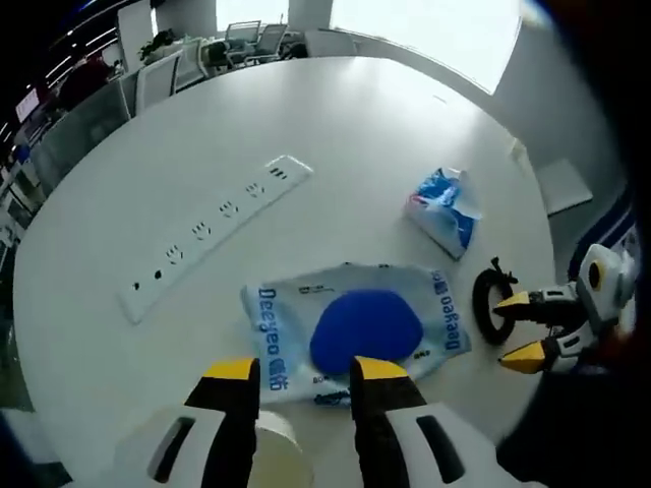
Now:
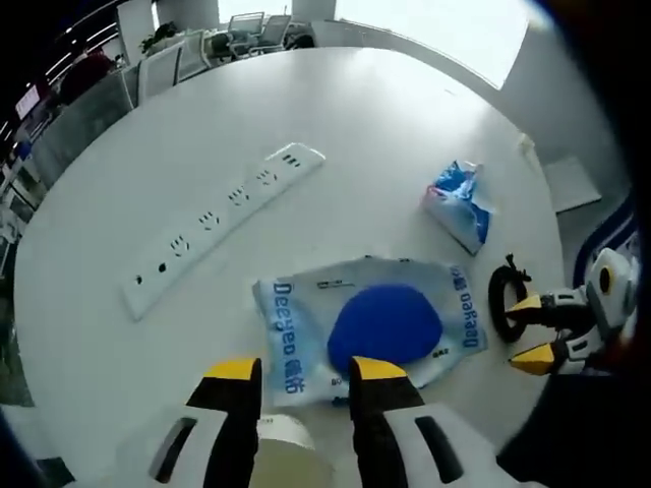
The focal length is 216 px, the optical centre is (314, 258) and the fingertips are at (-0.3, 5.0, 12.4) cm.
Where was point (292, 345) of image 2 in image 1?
[275, 345]
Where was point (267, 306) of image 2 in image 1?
[252, 309]
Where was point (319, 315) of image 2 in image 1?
[302, 318]
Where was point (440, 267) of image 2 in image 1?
[421, 272]
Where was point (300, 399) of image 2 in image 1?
[284, 395]
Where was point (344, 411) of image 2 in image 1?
[329, 408]
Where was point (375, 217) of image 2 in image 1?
[358, 225]
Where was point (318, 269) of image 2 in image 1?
[300, 276]
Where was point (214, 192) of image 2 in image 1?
[206, 203]
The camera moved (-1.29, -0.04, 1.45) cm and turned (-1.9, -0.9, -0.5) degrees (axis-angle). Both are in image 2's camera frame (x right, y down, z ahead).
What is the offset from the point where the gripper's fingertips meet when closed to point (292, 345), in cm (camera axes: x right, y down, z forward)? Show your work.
Same point in image 1: (275, 345)
Lens distortion: too large to triangulate
Depth ≈ 16.1 cm
Right of the camera ≈ -1.8 cm
Down from the camera ≈ 6.8 cm
From the fingertips = (right, down, depth) − fingertips = (-1.8, 6.8, 16.1) − (-0.3, 5.0, 12.4) = (-1.5, 1.8, 3.7) cm
Between the fingers? no
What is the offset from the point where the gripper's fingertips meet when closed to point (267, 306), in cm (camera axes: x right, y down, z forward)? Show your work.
Same point in image 1: (252, 309)
Lens distortion: too large to triangulate
Depth ≈ 16.6 cm
Right of the camera ≈ -3.8 cm
Down from the camera ≈ 3.8 cm
From the fingertips = (right, down, depth) − fingertips = (-3.8, 3.8, 16.6) − (-0.3, 5.0, 12.4) = (-3.5, -1.2, 4.2) cm
Between the fingers? no
